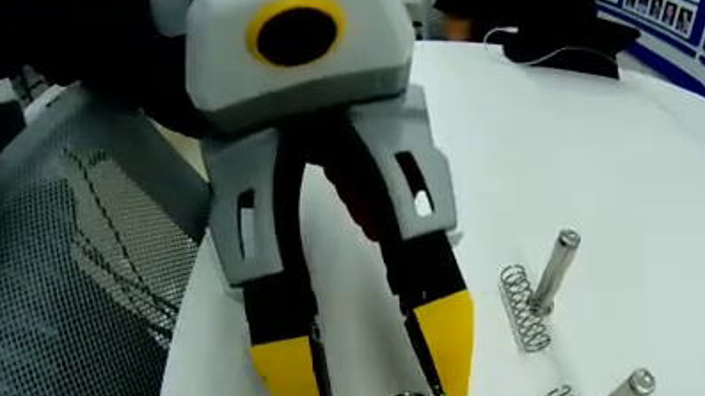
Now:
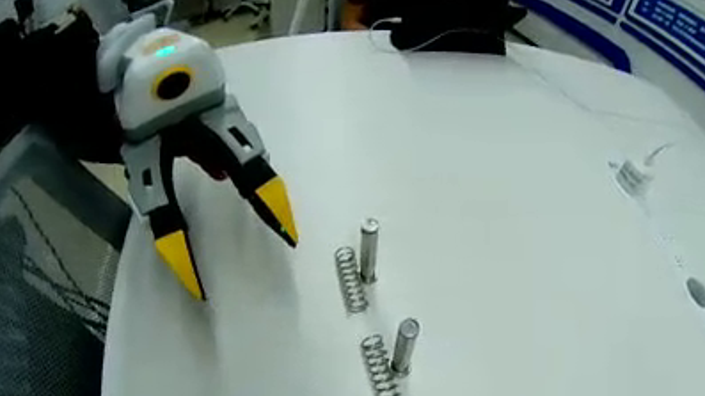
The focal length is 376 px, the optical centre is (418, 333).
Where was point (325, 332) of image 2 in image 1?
[499, 378]
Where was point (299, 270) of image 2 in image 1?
hidden
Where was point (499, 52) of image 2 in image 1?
[612, 75]
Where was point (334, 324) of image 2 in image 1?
[507, 366]
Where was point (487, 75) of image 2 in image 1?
[607, 97]
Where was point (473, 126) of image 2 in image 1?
[615, 147]
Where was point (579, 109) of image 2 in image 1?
[702, 140]
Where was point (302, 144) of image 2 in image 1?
[435, 145]
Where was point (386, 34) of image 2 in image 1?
[499, 48]
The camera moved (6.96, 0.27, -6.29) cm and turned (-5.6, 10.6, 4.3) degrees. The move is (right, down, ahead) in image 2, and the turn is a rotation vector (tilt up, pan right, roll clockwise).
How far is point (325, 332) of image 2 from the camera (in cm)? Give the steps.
In image 1: (499, 378)
Lens distortion: small
Corrected for the turn = (499, 378) rotated by (5.6, -10.6, -4.3) degrees = (430, 337)
Parallax in x = 430 - 325 = 105 px
Pixels from centre = 430 - 418 = 12 px
Depth = (focal length * move right - pixels from centre * move ahead) / parallax = (376 * 6.96 - 12 * (-6.29)) / 105 = (2616.96 - (-75.48)) / 105 = 2692.44 / 105 = 25.6 cm
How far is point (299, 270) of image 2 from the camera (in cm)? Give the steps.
In image 1: hidden, so can't triangulate
Estimated depth ~ 28.1 cm
